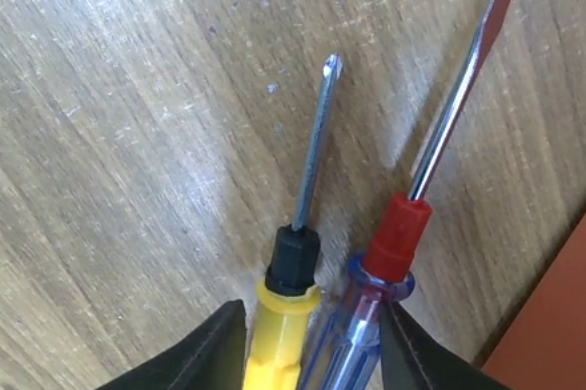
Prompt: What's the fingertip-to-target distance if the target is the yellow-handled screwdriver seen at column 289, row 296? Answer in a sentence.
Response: Measured at the fingertips, my distance to the yellow-handled screwdriver seen at column 289, row 296 is 0.8cm.

